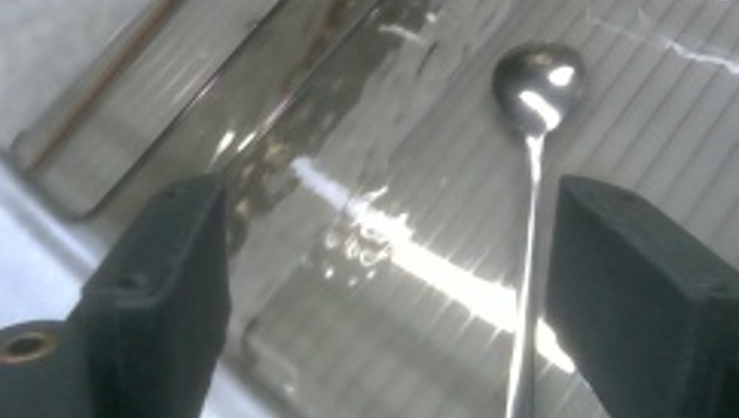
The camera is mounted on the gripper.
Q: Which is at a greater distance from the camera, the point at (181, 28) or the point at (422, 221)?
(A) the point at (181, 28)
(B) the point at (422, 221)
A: A
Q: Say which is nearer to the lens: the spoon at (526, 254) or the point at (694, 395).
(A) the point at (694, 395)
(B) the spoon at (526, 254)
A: A
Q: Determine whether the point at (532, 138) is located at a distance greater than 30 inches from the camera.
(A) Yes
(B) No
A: B
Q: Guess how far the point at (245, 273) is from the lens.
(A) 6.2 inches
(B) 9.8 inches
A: B
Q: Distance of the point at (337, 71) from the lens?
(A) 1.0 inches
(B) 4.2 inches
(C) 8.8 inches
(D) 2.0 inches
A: C
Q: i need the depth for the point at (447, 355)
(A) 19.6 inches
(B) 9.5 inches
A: B
